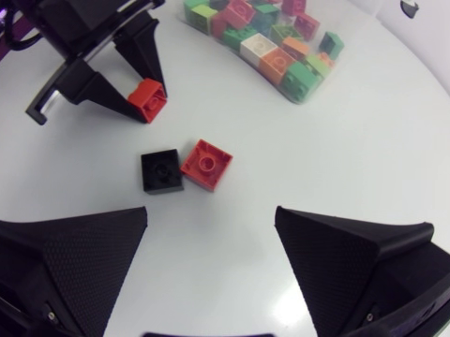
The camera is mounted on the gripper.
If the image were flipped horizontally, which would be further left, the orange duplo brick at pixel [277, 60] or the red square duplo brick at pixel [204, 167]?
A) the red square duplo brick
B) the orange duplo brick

B

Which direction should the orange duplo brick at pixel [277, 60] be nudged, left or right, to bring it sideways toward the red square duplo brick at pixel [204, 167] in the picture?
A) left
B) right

A

